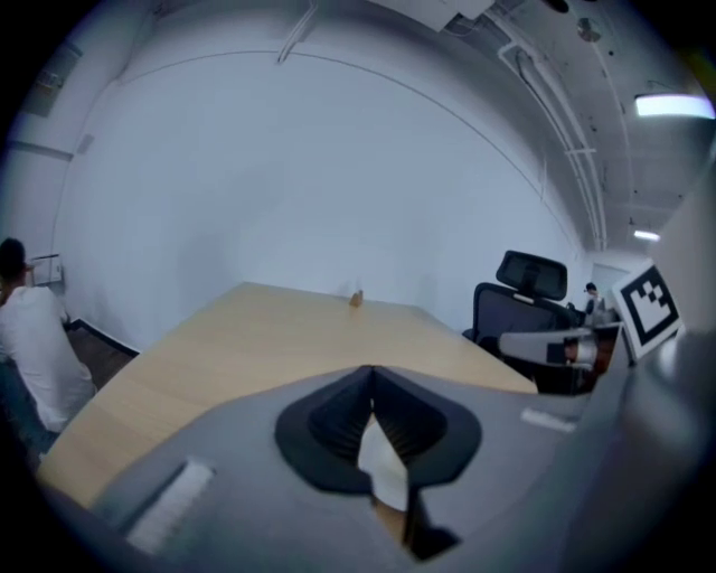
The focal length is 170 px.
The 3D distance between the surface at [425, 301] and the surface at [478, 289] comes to 31.6 cm.
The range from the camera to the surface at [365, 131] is 68.7 cm.
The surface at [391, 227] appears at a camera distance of 83.9 cm.
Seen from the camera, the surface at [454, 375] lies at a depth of 39.0 cm.
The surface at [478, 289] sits 79.1 cm from the camera.
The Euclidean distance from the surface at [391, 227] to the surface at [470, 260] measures 63.4 cm.
